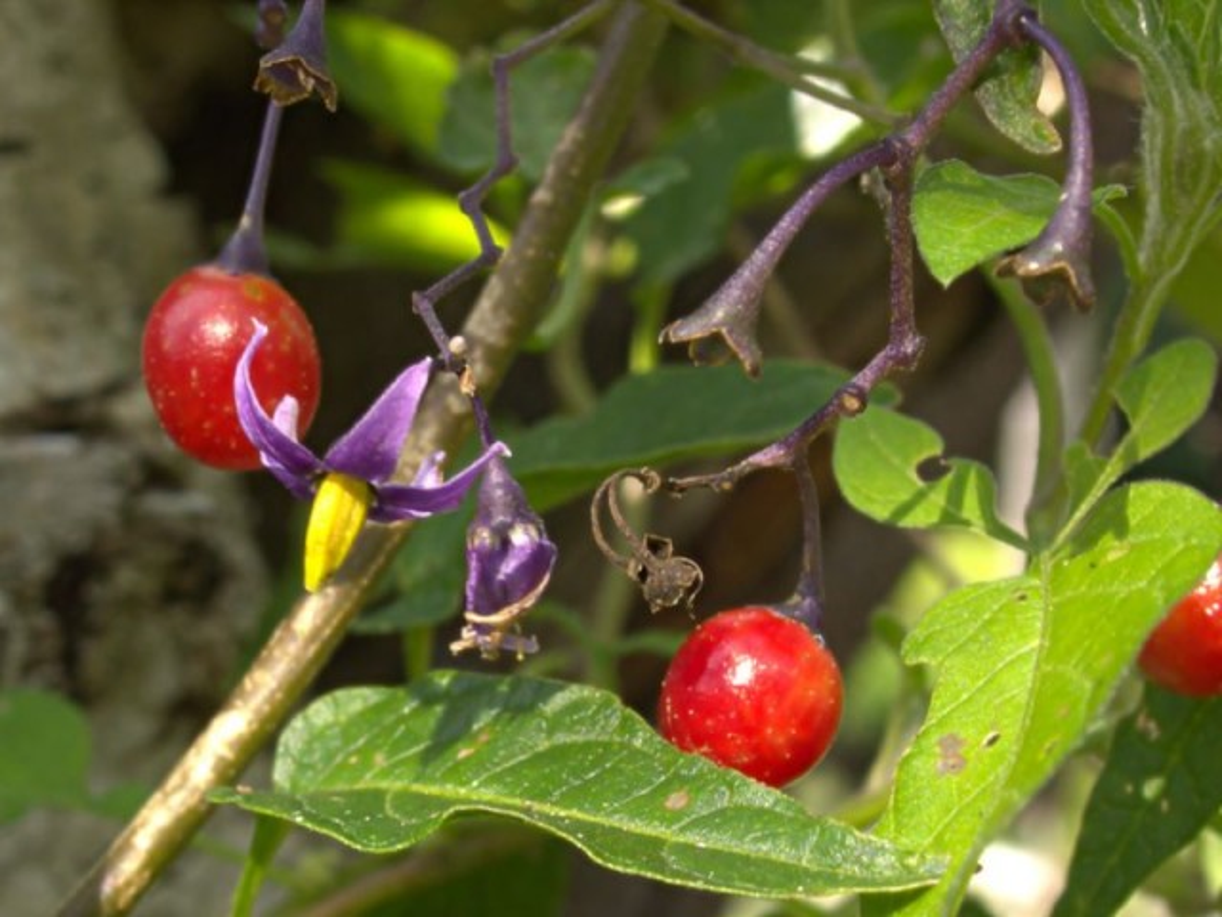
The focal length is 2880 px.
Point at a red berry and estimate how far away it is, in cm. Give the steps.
Position in the image: (212, 356)
Opposite edges: (207, 463), (239, 274)
Size in the image = sqrt((239 - 207)**2 + (463 - 274)**2) = 192 px
Real size ~ 1.0 cm
Depth = focal length * real size / size in the image = 2880 * 1.0 / 192 = 15.0 cm
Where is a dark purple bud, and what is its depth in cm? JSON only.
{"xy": [503, 566], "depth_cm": 14.2}
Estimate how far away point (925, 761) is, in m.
0.135
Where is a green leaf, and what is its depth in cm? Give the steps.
Position in the image: (558, 788)
Opposite edges: (283, 736), (930, 862)
Size in the image = sqrt((930 - 283)**2 + (862 - 736)**2) = 659 px
Real size ~ 3.3 cm
Depth = focal length * real size / size in the image = 2880 * 3.3 / 659 = 14.4 cm
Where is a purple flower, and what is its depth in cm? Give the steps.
Position in the image: (350, 465)
Opposite edges: (239, 421), (457, 505)
Size in the image = sqrt((457 - 239)**2 + (505 - 421)**2) = 234 px
Real size ~ 1.2 cm
Depth = focal length * real size / size in the image = 2880 * 1.2 / 234 = 14.8 cm
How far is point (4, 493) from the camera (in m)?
0.204
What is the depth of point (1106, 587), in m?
0.134
